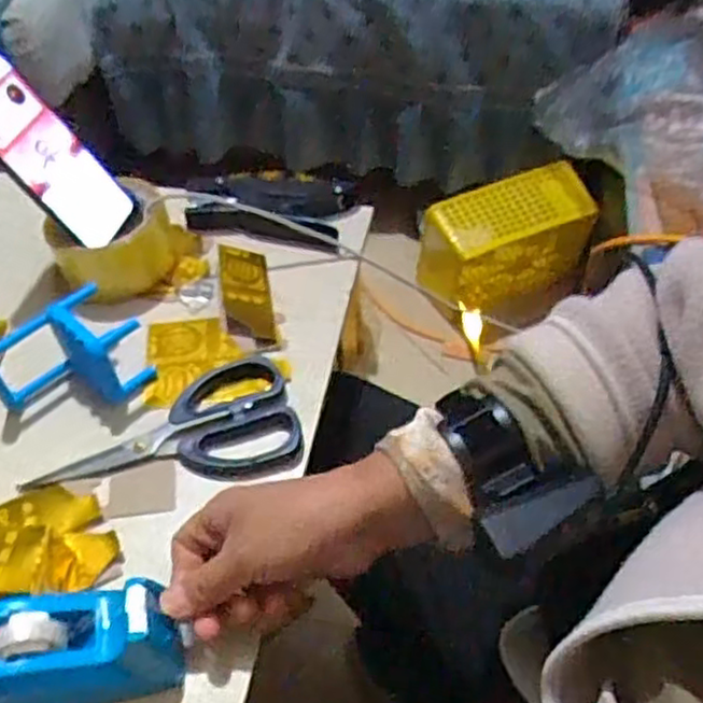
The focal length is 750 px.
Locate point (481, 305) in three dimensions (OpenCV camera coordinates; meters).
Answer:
(0.218, -0.077, 1.266)

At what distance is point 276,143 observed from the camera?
1.378 meters

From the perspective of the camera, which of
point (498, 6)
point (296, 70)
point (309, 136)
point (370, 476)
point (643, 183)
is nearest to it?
point (370, 476)

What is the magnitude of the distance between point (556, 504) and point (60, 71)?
111.9 centimetres

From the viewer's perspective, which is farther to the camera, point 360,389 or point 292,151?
point 292,151

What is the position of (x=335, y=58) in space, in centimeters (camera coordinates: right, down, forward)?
(-2.7, -47.0, 121.1)

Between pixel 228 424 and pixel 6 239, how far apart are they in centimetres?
41.9

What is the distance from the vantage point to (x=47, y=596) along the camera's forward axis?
1.349 ft

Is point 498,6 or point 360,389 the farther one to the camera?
point 498,6

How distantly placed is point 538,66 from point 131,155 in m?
0.716

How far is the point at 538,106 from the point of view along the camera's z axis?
1.188m

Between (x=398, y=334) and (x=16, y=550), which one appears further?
(x=398, y=334)

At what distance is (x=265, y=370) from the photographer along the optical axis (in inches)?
21.92

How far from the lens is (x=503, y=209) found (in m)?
1.184

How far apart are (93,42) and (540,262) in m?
0.810

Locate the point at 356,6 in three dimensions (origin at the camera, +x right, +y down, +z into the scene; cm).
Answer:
(0.7, -52.2, 114.5)

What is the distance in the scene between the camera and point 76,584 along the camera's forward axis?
45.3 cm

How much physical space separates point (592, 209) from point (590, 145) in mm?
98

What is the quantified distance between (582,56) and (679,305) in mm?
892

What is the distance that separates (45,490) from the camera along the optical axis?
0.496 metres

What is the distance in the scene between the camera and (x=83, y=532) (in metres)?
0.475

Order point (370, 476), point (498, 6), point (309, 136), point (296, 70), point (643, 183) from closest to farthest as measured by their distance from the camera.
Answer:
point (370, 476), point (643, 183), point (498, 6), point (296, 70), point (309, 136)

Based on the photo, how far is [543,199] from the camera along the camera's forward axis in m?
1.188
